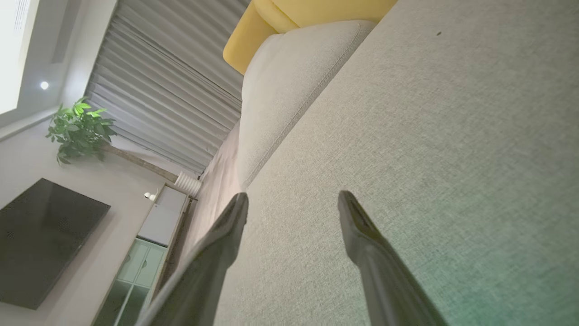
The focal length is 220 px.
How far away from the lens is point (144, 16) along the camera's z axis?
278.9 centimetres

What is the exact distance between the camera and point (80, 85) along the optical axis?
115.22 inches

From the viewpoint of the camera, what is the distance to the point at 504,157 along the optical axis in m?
0.116

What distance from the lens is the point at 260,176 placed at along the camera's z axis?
0.399m

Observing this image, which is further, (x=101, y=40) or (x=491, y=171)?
(x=101, y=40)

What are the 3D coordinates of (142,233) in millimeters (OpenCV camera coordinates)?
(-1505, 527, 2247)

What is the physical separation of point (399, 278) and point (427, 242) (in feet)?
0.264

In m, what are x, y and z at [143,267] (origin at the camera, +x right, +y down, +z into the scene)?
(-1.357, 0.799, 2.038)

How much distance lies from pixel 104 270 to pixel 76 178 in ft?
4.070

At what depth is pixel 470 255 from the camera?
0.110 meters

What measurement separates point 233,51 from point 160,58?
1392 millimetres

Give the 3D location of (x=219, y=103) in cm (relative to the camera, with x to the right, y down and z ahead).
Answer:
(-112.1, -125.0, 353.9)

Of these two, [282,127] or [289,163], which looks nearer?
[289,163]

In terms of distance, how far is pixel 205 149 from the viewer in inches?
153.81

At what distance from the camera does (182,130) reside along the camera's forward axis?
3.676 m

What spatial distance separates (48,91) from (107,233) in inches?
83.66

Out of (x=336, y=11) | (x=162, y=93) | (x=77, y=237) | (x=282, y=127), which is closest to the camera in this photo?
(x=282, y=127)

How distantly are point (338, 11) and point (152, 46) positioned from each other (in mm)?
3366

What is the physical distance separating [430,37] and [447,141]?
0.131 meters

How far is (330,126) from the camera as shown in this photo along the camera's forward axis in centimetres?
27.1

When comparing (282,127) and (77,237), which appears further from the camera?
(77,237)

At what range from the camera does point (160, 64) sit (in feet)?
10.258

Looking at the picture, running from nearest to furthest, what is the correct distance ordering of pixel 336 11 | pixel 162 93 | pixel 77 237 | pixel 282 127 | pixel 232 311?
pixel 232 311, pixel 282 127, pixel 336 11, pixel 77 237, pixel 162 93
